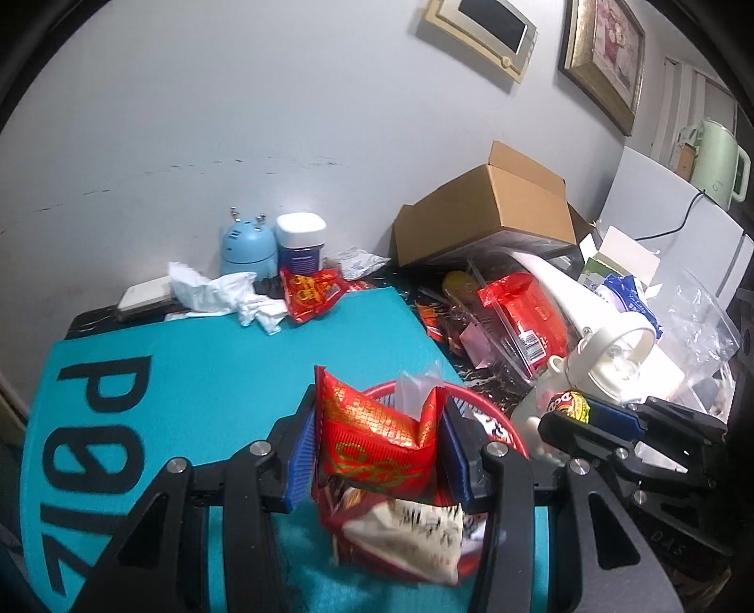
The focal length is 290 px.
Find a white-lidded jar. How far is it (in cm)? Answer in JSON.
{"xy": [299, 233], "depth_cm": 37.9}
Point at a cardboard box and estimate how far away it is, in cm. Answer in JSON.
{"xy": [509, 201], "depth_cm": 31.6}
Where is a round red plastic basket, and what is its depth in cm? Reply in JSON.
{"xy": [383, 392], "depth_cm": 24.8}
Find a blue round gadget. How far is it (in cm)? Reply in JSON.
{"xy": [249, 245], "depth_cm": 34.9}
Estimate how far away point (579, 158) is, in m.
0.573
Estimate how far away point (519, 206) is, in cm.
32.6
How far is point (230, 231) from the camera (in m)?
0.346
